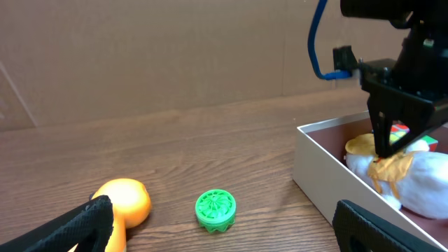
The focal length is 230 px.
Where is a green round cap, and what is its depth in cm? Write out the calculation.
Position in the image: (215, 203)
Endpoints: (195, 211), (235, 211)
Apparent span = 235 - 195 = 40 px
Physical span ≈ 4.8 cm
Depth = focal length * physical span / apparent span = 230 * 4.8 / 40 = 27.6 cm
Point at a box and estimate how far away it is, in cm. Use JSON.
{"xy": [325, 179], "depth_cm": 26.4}
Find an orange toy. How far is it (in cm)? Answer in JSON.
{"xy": [124, 190], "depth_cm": 27.1}
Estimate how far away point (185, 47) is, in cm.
52.6
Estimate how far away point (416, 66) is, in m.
0.213
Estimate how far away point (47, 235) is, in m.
0.062
